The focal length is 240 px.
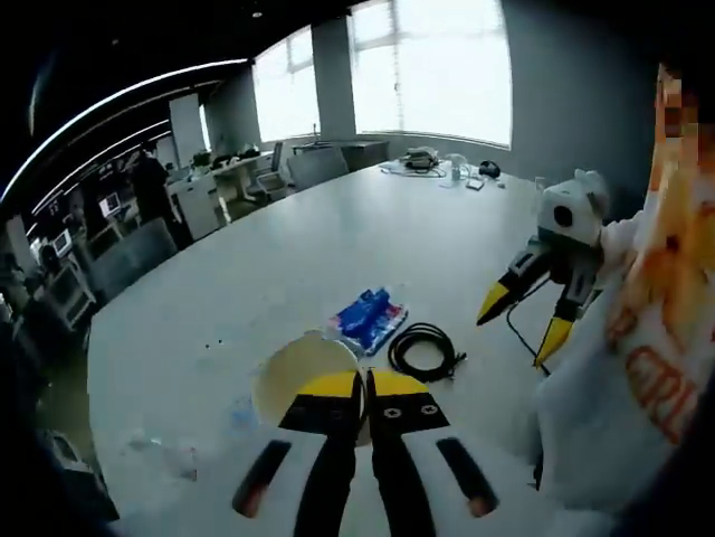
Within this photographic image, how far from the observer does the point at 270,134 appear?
345.5cm

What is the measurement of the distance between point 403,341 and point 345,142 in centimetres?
261.7

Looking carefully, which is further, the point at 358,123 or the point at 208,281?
the point at 358,123

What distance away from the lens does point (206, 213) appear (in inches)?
97.15

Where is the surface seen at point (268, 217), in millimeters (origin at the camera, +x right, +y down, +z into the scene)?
(-391, -196, 893)

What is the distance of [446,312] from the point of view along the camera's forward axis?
442 millimetres

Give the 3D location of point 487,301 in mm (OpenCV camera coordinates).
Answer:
(125, 36, 216)

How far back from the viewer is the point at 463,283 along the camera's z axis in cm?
50.9

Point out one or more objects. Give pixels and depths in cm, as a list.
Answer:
- blue pack (368,318): 41.5 cm
- table (335,246): 67.0 cm

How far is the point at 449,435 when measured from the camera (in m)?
0.066

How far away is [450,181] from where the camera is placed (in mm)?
1147

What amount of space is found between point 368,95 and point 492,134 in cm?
142.5

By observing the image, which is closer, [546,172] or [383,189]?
[383,189]

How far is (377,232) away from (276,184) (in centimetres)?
241.3

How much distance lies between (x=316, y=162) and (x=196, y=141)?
15.790ft

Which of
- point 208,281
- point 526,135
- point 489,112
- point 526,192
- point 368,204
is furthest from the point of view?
point 489,112

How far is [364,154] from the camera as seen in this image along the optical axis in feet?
6.876

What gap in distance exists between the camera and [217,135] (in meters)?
4.405
